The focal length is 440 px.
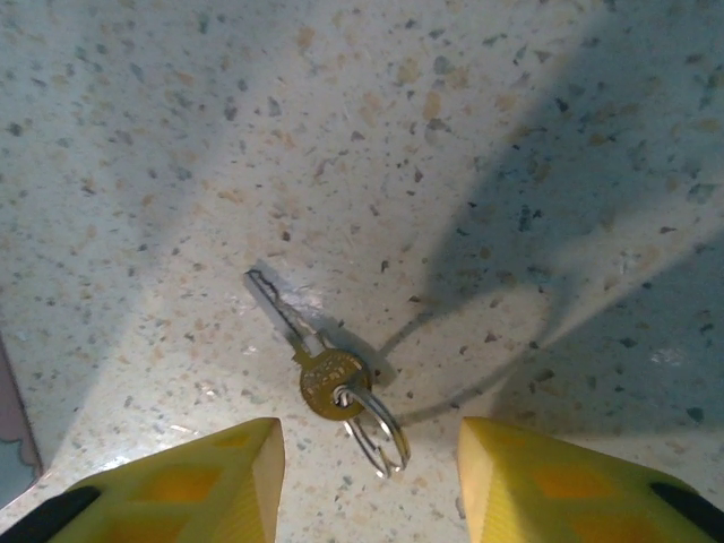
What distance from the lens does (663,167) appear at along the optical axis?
2.70 inches

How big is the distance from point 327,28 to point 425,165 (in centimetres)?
3.0

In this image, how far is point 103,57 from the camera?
3.71 inches

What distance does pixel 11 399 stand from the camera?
142 millimetres

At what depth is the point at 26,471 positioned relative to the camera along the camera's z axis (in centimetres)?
14.8

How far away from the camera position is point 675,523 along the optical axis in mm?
55

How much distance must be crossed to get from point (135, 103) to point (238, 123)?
0.03 m

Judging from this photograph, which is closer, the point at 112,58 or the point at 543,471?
the point at 543,471

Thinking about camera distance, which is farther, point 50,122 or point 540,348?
point 50,122

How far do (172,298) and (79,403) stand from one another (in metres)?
0.06

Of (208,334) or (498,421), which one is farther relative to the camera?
(208,334)

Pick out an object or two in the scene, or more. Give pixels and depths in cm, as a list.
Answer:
- speckled table (475, 136): 7.6 cm
- key (296, 339): 10.1 cm

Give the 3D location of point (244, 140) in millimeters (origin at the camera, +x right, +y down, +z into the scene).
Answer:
(-24, -27, 90)

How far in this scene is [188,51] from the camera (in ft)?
0.29

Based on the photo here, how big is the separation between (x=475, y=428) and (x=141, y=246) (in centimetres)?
8.6

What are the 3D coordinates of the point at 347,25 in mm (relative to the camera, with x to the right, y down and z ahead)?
(-3, -44, 77)

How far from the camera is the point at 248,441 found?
3.11 inches

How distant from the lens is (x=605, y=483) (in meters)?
0.06
